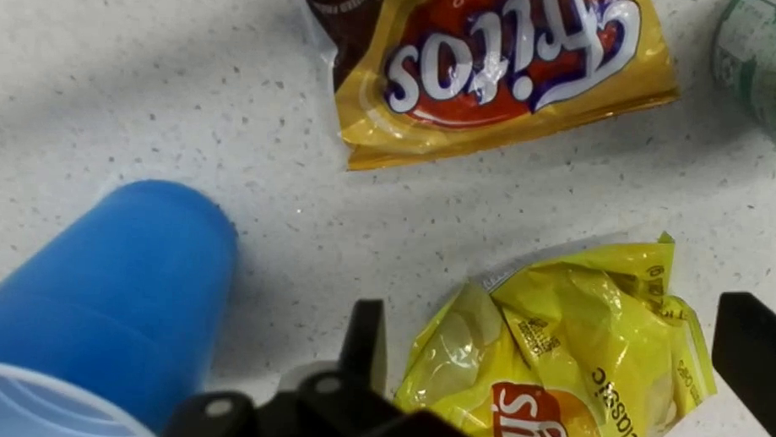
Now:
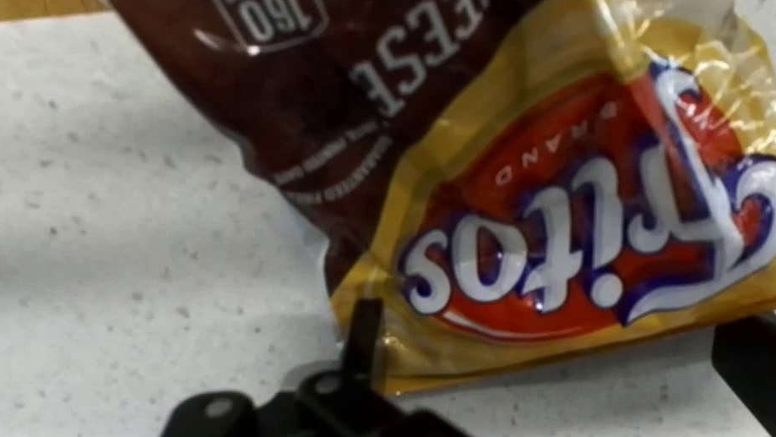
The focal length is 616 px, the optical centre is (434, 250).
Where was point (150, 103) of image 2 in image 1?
out of view
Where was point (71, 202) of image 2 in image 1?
out of view
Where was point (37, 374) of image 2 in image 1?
[65, 60]
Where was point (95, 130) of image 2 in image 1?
out of view
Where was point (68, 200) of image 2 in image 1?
out of view
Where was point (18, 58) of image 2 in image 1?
out of view
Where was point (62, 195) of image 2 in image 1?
out of view
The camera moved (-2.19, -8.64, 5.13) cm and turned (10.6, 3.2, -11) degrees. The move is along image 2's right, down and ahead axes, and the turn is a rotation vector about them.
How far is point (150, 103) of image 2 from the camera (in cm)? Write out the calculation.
Same point in image 1: out of view, so can't triangulate
Depth ≈ 14.2 cm
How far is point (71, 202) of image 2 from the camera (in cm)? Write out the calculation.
Same point in image 1: out of view, so can't triangulate
Depth ≈ 15.2 cm
